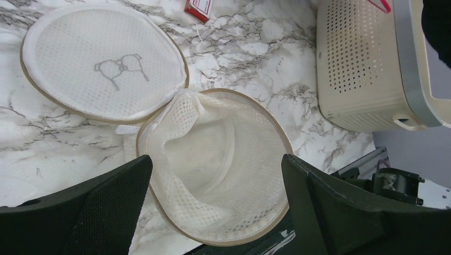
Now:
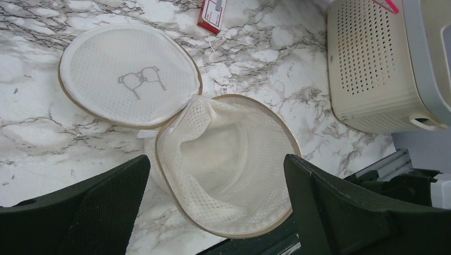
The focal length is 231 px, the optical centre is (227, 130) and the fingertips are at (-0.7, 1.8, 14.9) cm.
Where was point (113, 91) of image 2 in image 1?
[88, 79]
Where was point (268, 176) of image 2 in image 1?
[257, 175]
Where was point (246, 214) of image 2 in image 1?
[234, 218]
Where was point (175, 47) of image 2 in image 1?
[160, 34]
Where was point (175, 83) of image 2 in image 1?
[160, 73]
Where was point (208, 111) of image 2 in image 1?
[195, 106]
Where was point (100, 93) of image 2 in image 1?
[73, 82]
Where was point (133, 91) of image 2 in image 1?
[112, 80]
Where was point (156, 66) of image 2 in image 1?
[138, 53]
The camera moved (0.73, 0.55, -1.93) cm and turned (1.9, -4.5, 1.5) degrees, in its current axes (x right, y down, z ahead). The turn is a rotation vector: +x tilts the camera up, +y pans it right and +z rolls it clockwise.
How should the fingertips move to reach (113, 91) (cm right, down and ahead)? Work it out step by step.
In image 1: (88, 79)
Lens distortion: small
With the camera's turn undone = (88, 79) rotated by (-1.9, 4.5, -1.5) degrees = (111, 92)
Parallax in x = 111 − 113 = -2 px, too small to triangulate
Depth ≈ 26.5 cm
Right of the camera ≈ -13.2 cm
Down from the camera ≈ -4.6 cm
Offset = (right, down, depth) − fingertips = (-13.2, -4.6, 26.5) − (-0.7, 1.8, 14.9) = (-12.5, -6.4, 11.6) cm
Between the fingers? no
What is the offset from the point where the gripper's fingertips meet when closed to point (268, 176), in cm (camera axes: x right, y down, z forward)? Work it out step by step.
In image 1: (257, 175)
Lens distortion: small
With the camera's turn undone = (257, 175) rotated by (-1.9, 4.5, -1.5) degrees = (277, 183)
Parallax in x = 277 − 268 = 9 px, too small to triangulate
Depth ≈ 27.1 cm
Right of the camera = (x − centre x) × depth / focal length = (268 − 227) × 27.1 / 231 = 4.8 cm
Down from the camera = (y − centre y) × depth / focal length = (176 − 130) × 27.1 / 231 = 5.4 cm
Offset = (right, down, depth) − fingertips = (4.8, 5.4, 27.1) − (-0.7, 1.8, 14.9) = (5.5, 3.6, 12.2) cm
Between the fingers? no
